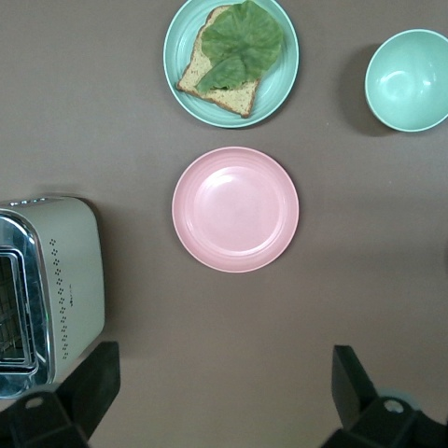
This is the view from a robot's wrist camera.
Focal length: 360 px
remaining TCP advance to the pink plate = 43 centimeters
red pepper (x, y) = red pepper not visible
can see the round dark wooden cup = no
